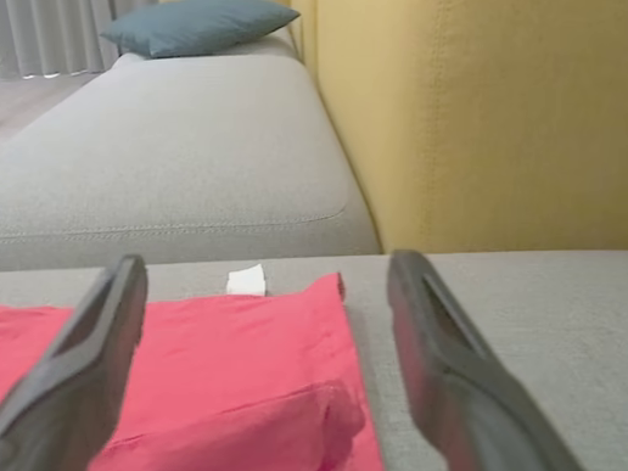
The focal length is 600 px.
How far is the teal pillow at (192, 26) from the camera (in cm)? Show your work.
Actual size ≈ 53.0 cm
Endpoints: (114, 43), (286, 6)
Size in the image = √((286 - 114)² + (43 - 6)²) = 176 px
Depth = focal length × actual size / size in the image = 600 × 53.0 / 176 = 180.7 cm
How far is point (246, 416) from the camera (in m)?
0.229
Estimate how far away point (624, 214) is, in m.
0.562
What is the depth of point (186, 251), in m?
0.638
